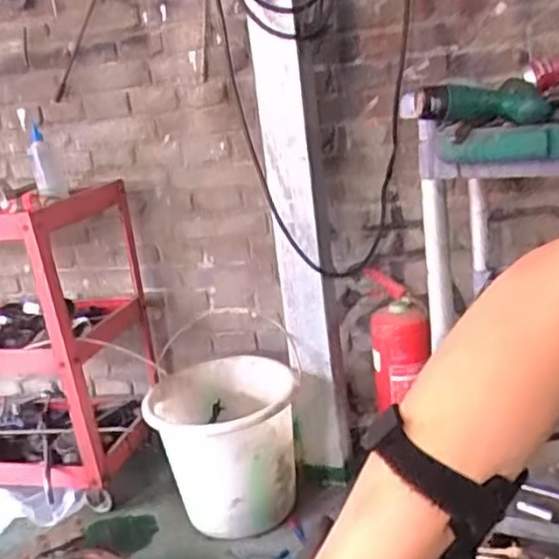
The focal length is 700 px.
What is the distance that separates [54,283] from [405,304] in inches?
30.96

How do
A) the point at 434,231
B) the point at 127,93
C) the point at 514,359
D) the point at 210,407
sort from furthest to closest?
1. the point at 127,93
2. the point at 210,407
3. the point at 434,231
4. the point at 514,359

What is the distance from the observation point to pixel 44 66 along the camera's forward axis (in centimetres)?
189.3

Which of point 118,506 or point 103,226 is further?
point 103,226

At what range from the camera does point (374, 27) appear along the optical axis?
5.435 feet

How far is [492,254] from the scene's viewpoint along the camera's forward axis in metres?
1.640

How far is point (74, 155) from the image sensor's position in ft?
6.092

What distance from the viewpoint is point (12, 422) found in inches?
77.87

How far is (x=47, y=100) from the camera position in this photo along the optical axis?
185.5cm

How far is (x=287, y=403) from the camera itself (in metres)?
1.453

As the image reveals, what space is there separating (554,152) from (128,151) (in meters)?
1.181

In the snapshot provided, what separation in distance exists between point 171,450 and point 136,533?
0.284 meters

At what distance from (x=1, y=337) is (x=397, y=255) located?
3.289 feet

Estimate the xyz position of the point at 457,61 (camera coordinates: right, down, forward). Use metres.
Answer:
(0.405, -0.497, 1.603)

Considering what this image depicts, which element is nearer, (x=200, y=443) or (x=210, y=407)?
(x=200, y=443)

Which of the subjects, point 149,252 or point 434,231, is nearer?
point 434,231

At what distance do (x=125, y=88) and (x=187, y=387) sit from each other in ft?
2.634

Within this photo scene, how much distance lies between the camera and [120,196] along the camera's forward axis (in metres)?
1.715

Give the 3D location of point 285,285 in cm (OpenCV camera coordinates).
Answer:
(1.4, 1.4, 159.9)

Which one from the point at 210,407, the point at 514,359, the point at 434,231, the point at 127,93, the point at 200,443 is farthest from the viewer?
the point at 127,93

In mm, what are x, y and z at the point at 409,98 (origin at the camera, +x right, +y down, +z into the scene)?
(216, -300, 1161)

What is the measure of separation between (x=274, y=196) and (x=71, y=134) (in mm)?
652

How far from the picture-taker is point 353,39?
1.625 meters
